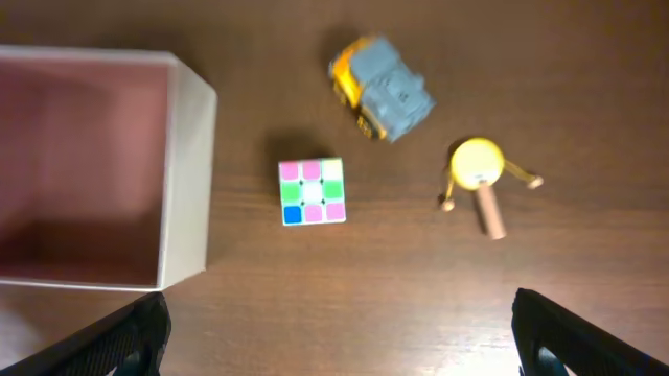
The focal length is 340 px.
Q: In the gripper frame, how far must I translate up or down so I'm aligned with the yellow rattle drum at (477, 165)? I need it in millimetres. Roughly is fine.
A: Down by 53 mm
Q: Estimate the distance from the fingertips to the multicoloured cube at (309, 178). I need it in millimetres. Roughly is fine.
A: About 214 mm
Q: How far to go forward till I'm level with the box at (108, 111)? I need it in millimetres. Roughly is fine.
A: About 295 mm
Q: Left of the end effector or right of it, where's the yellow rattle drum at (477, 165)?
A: Right
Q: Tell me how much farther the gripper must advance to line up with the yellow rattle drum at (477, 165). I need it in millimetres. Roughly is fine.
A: About 253 mm
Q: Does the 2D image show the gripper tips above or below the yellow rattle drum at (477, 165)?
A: Below
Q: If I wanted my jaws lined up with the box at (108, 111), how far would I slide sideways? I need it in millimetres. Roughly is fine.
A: Left by 246 mm
